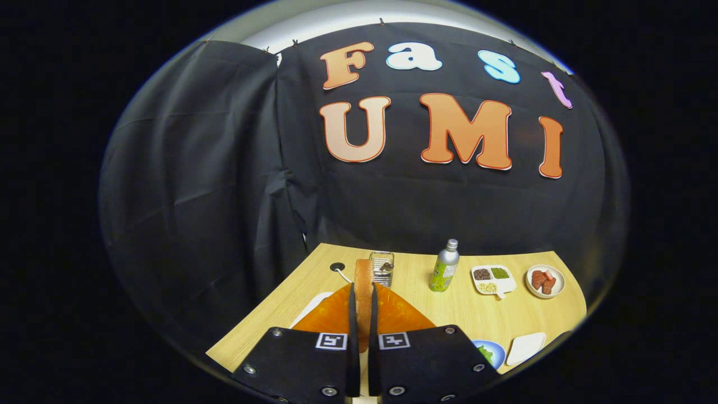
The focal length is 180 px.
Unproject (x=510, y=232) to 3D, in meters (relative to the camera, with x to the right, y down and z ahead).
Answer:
(0.659, 0.118, 0.621)

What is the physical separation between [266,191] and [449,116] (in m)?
0.892

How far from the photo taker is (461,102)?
507 millimetres

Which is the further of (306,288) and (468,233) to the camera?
(468,233)

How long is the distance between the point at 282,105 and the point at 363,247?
3.290 ft

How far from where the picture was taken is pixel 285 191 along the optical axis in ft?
2.958

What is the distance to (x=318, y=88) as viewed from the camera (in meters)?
0.696

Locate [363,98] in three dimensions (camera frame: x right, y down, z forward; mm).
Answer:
(-1, -543, 648)

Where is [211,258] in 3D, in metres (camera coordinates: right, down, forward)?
(-0.632, 0.232, 0.539)

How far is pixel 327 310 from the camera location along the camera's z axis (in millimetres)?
97

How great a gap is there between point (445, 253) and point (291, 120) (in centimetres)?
96.4

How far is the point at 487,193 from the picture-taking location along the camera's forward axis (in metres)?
0.617

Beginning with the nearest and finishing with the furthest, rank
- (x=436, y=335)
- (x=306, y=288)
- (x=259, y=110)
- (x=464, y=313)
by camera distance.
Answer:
(x=436, y=335)
(x=464, y=313)
(x=306, y=288)
(x=259, y=110)

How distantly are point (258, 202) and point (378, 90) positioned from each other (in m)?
0.794

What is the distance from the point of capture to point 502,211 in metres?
0.611

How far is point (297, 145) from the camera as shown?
85.6 centimetres

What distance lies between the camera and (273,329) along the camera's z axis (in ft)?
0.200

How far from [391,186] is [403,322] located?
2.365ft

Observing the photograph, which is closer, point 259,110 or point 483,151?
point 483,151

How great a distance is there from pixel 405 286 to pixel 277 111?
108.0 cm

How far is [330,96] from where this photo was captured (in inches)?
27.32

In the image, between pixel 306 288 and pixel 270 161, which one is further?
pixel 270 161

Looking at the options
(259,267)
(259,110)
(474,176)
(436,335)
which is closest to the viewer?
(436,335)
